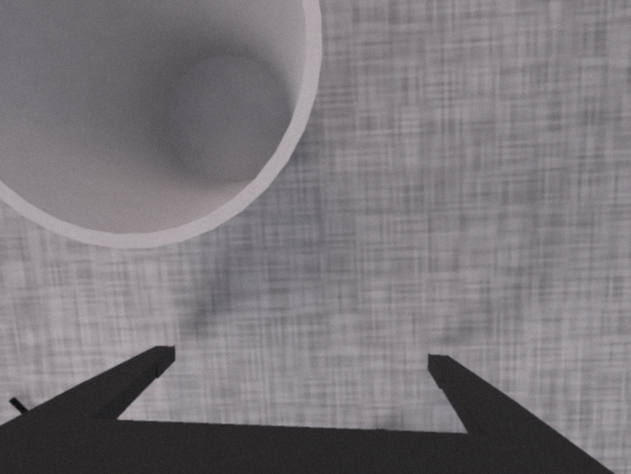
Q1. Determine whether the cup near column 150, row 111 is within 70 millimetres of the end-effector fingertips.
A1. No.

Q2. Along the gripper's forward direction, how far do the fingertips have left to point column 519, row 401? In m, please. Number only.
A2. 0.01

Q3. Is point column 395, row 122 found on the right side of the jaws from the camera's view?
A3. Yes.

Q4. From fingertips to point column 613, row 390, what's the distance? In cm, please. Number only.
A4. 14

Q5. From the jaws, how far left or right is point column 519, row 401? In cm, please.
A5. right by 10

